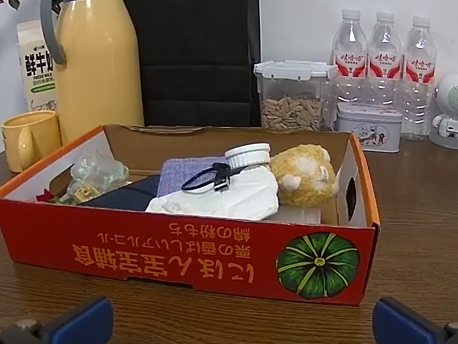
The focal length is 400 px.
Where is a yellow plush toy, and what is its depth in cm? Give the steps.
Position in the image: (305, 174)
Edges: (296, 146), (313, 208)
Size in pixels = √((313 − 296)² + (208 − 146)²) = 64 px
Actual size ≈ 5.4 cm
Depth = focal length × actual size ÷ size in pixels = 400 × 5.4 ÷ 64 = 33.8 cm
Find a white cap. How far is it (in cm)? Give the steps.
Position in the image: (247, 156)
Edges: (226, 158), (269, 152)
Size in pixels = √((269 − 226)² + (158 − 152)²) = 43 px
Actual size ≈ 3.9 cm
Depth = focal length × actual size ÷ size in pixels = 400 × 3.9 ÷ 43 = 36.3 cm
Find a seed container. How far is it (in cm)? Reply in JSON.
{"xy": [292, 96], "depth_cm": 60.6}
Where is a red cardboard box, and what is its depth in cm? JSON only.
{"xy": [190, 247], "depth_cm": 29.0}
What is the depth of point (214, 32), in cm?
60.1
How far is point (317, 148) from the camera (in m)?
0.338
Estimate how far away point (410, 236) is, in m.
0.383
